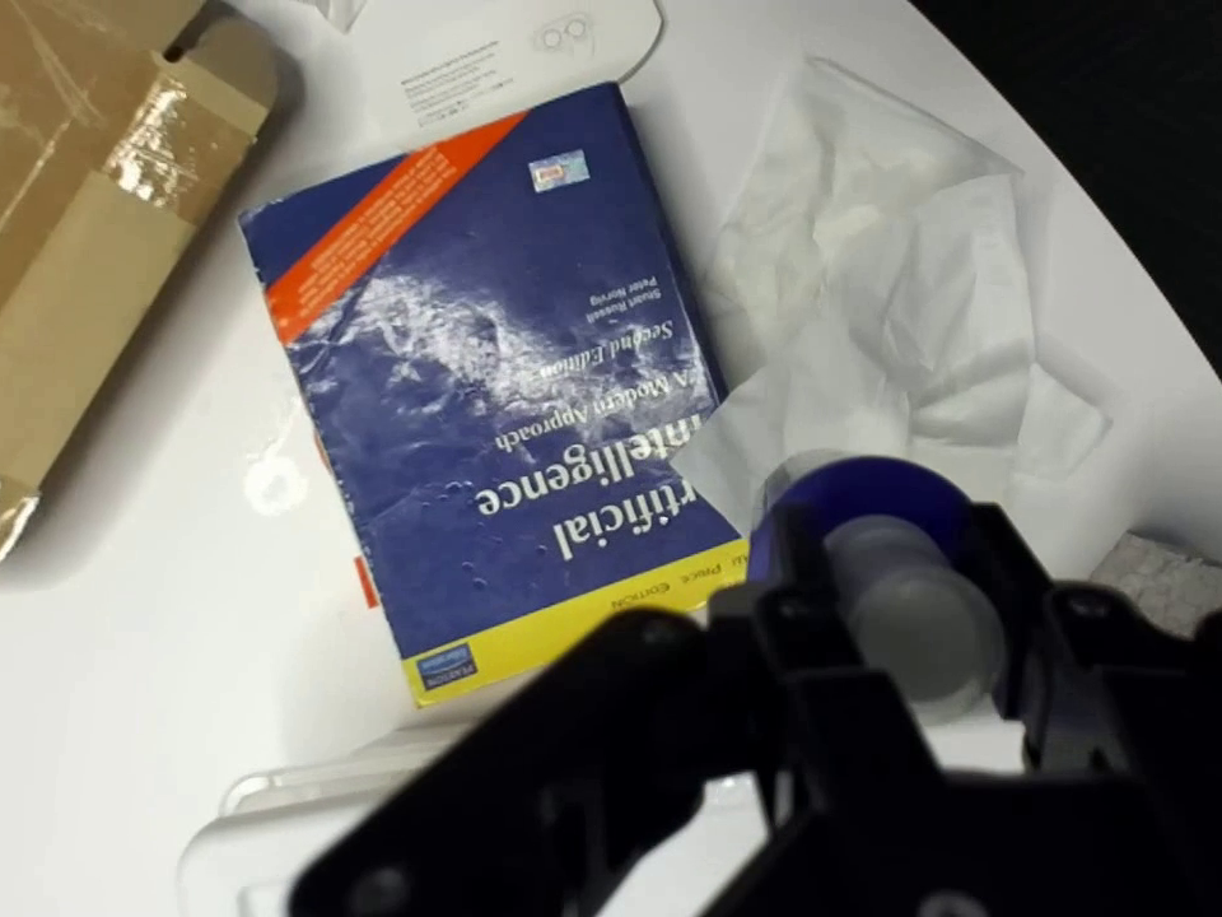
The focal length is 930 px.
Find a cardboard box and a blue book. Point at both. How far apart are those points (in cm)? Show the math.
Cardboard box: at (80, 106), depth ≈ 39.9 cm
Blue book: at (483, 303), depth ≈ 42.6 cm
Difference across the image ≈ 18.4 cm
Depth difference = 42.6 - 39.9 = 2.7 cm
Straight-line distance = √(difference across the image² + depth difference²) = √(18.4² + 2.7²) = 18.6 cm
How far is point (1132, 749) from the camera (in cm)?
9.2
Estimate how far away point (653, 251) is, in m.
0.426
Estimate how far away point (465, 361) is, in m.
0.427
